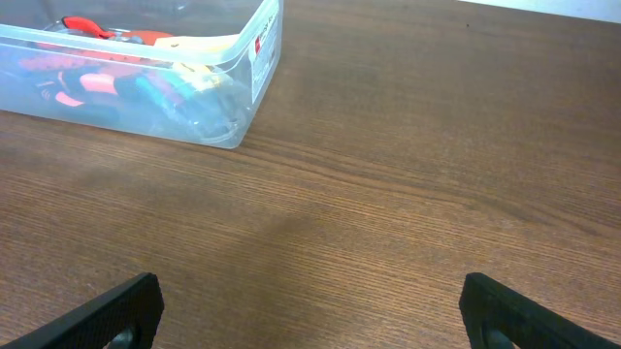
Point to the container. (254, 81)
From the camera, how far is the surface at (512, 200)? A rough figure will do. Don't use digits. Twenty-six centimetres.
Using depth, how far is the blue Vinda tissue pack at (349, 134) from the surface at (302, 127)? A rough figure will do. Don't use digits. Not visible.
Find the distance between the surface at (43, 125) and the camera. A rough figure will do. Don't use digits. Twenty-nine centimetres.
